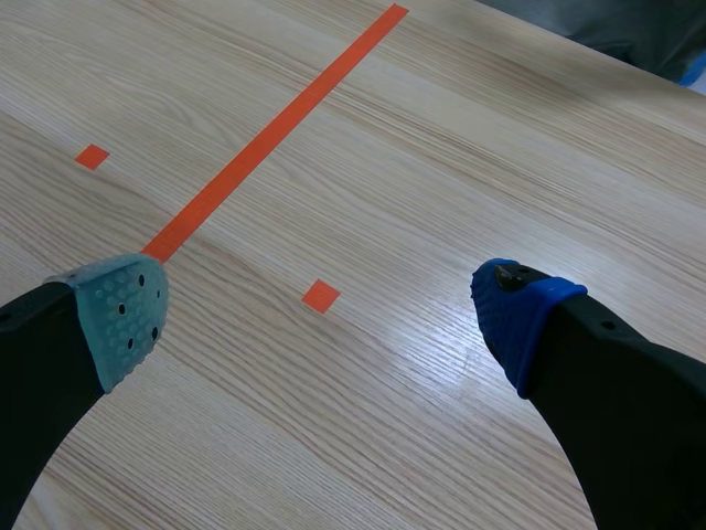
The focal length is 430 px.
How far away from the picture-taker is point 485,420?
0.896 ft

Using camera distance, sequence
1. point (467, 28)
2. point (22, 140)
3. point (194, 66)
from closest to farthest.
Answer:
point (22, 140), point (194, 66), point (467, 28)

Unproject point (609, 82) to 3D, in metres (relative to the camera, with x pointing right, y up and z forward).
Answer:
(0.255, 0.184, 0.435)

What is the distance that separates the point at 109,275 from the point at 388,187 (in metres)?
0.278

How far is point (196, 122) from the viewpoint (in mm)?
367

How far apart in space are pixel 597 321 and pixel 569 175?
1.099 feet

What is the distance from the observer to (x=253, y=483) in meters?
0.246

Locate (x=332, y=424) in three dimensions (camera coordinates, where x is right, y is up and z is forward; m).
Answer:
(-0.017, -0.099, 0.265)

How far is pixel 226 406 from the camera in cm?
26.4

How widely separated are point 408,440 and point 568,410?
19.5cm

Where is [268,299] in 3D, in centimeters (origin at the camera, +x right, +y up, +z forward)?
(-6.3, -2.6, 29.9)

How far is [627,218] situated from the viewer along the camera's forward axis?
0.357m

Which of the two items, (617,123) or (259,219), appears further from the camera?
(617,123)

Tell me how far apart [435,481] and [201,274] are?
204mm

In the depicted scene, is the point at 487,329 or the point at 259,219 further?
the point at 259,219

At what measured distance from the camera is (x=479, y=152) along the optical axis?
1.237 feet

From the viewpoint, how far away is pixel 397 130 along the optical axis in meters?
0.381

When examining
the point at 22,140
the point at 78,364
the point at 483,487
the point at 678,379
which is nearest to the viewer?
the point at 678,379

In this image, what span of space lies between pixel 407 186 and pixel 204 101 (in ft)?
0.641

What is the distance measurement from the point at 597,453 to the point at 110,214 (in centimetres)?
34.0

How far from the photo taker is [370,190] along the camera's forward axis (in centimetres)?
34.9

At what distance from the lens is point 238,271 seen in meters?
0.307

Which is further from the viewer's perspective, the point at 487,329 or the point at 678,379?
the point at 487,329
